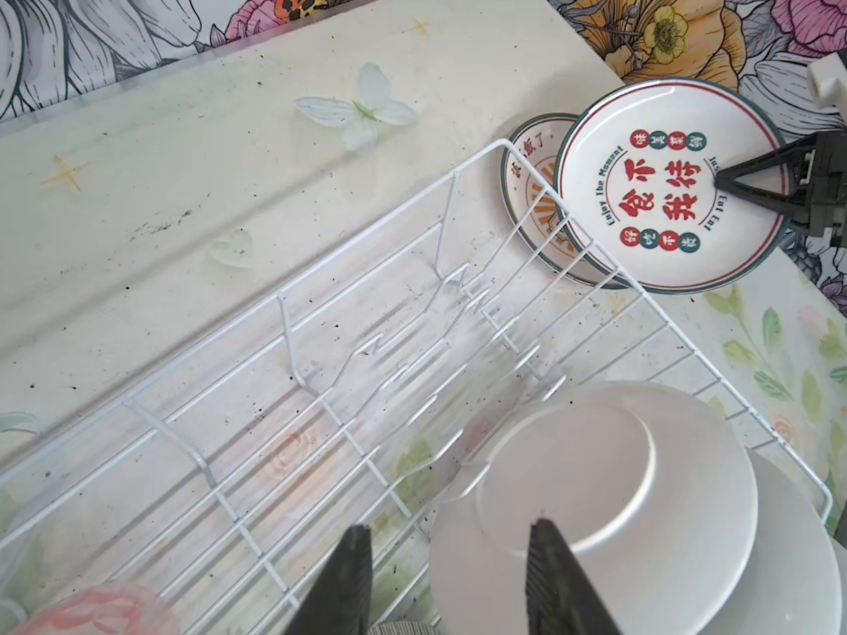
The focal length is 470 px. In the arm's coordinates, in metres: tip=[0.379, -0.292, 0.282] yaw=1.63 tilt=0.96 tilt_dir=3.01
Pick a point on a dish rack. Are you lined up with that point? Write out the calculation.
Dish rack: pixel (310, 424)
Where the gripper would land if it went straight down: (347, 543)
Gap right in the picture ≈ -0.035 m
Gap up in the picture ≈ 0.074 m
Picture right, in the arm's axes = (cos(yaw), sin(yaw)) = (cos(1.63), sin(1.63)) = (-0.059, 0.998)
Picture up, in the arm's axes = (-sin(yaw), cos(yaw)) = (-0.998, -0.059)
Move = gap right × picture right + gap up × picture up = -0.035 × (-0.059, 0.998) + 0.074 × (-0.998, -0.059) = (-0.072, -0.039) m
Target = tip + move = (0.379, -0.292) + (-0.072, -0.039) = (0.307, -0.331) m
Length of the move = √((-0.072)² + (-0.039)²) = 0.082 m
Lined up (within 0.02 m)? 0.082 ≥ 0.02, so no
